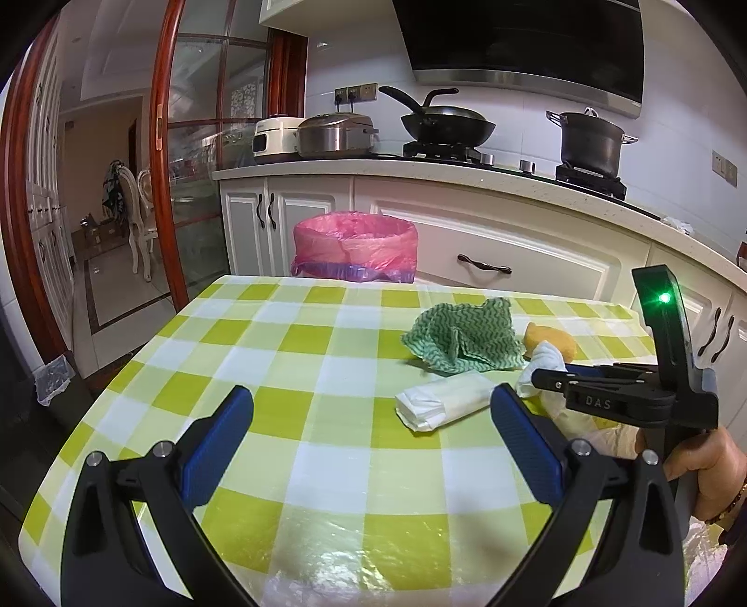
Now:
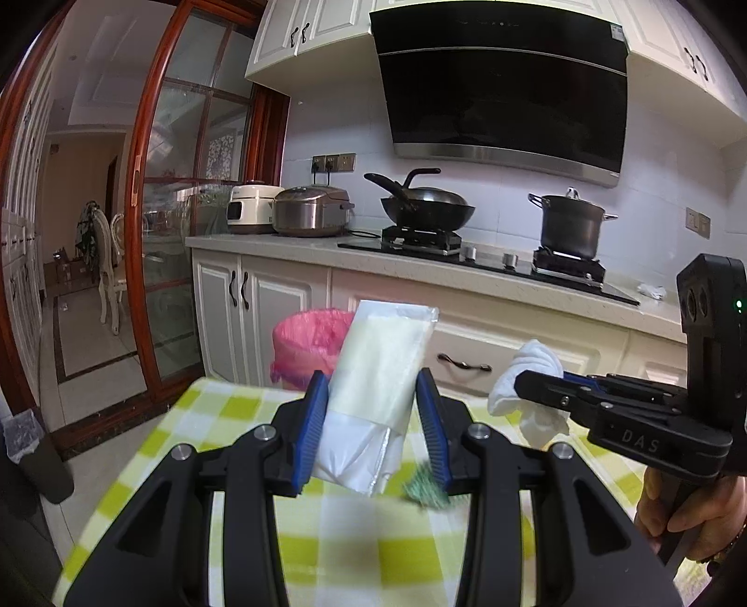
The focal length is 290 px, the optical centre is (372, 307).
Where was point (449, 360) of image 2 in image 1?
[469, 261]
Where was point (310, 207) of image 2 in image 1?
[333, 131]
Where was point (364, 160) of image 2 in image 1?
hidden
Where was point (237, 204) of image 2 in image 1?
[262, 137]
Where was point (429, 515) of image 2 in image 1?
[432, 379]
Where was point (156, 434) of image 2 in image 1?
[175, 319]
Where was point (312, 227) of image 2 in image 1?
[336, 149]
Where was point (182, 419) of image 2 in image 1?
[202, 305]
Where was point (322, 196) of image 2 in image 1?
[345, 121]
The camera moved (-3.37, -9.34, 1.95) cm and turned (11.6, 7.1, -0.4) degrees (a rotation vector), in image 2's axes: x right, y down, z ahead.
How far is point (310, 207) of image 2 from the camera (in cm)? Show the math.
In image 1: (333, 131)
Lens distortion: too large to triangulate
Estimated depth ≈ 100.3 cm
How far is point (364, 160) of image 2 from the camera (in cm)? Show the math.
In image 1: hidden, so can't triangulate
Estimated depth ≈ 120.4 cm
